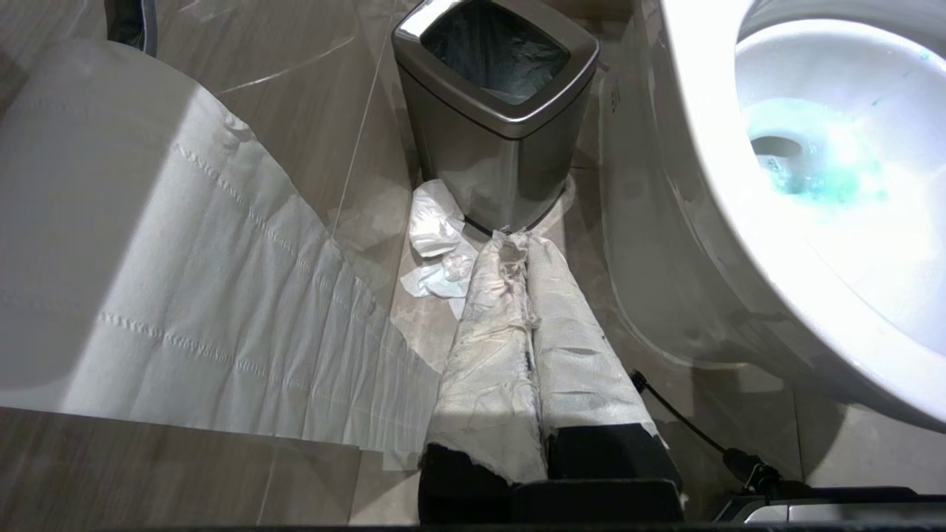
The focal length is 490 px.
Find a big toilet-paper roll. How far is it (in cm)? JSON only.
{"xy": [192, 316], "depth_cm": 14.5}
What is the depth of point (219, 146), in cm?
15.0
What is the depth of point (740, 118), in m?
0.36
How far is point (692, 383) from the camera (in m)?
0.69
